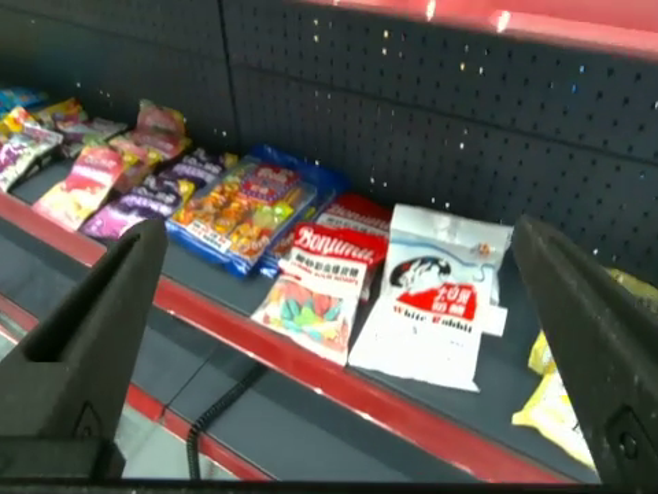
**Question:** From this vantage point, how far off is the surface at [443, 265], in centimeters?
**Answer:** Around 54.6 centimeters.

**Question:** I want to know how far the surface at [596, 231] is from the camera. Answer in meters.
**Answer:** Close to 0.586 meters.

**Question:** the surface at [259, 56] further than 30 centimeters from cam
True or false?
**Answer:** true

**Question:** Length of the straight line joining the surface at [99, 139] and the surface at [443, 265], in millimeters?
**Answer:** My estimate is 686 millimeters.

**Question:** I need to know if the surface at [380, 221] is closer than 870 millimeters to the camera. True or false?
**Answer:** true

